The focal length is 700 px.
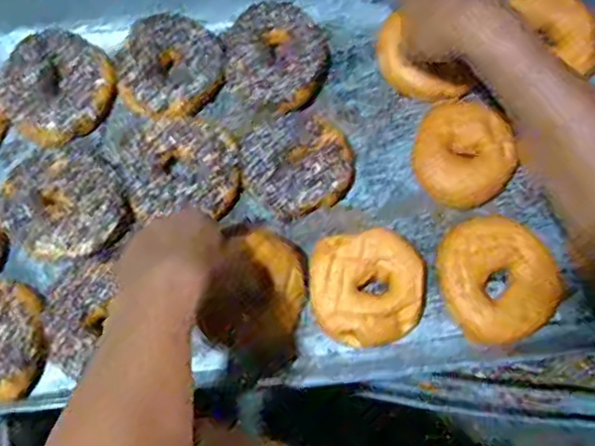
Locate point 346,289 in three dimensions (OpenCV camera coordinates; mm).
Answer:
(40, 55, 579)

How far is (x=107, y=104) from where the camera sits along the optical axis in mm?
631

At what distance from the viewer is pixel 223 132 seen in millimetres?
620

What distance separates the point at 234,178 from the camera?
0.611 m

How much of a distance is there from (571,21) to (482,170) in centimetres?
16.6

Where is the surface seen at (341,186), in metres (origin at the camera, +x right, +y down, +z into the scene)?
(0.038, -0.032, 0.603)

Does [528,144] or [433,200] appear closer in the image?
[528,144]

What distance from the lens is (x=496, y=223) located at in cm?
60.5

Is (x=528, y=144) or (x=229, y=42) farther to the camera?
(x=229, y=42)

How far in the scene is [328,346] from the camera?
1.926ft

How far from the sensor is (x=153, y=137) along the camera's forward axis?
2.036 ft

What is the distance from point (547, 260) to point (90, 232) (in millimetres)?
390

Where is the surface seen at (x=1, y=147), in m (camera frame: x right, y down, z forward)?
(-0.272, -0.069, 0.634)

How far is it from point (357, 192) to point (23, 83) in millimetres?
319

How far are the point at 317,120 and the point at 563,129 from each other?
0.215 metres

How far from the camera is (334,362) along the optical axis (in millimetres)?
580

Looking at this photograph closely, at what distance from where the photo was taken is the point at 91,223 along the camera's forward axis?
58.6cm

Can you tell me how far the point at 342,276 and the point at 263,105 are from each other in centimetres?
17.1

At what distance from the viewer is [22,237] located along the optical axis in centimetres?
59.0

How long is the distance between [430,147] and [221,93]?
0.647ft

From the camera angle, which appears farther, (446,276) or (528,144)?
(446,276)
